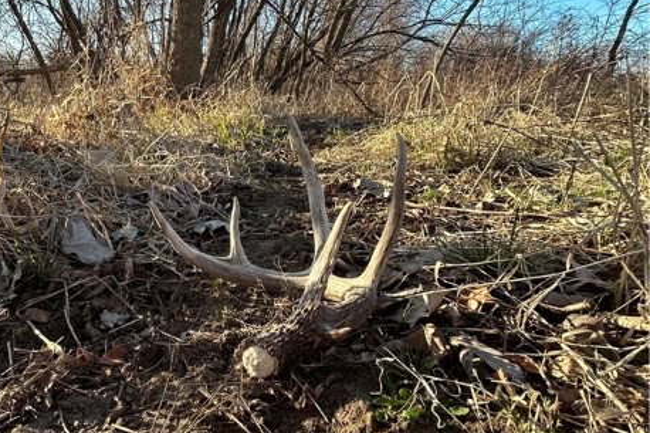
Please estimate how far point (x=564, y=389) lies from the shed deer antler near (x=315, y=284). In millimeters, please. Leave out the unit.
282

Estimate the true distance between point (x=586, y=286) and point (x=518, y=345). In millimeters, please. Leave out the unit.
143

What distance separates the shed deer antler from the camera in millimeters? Leave out the unit.
755

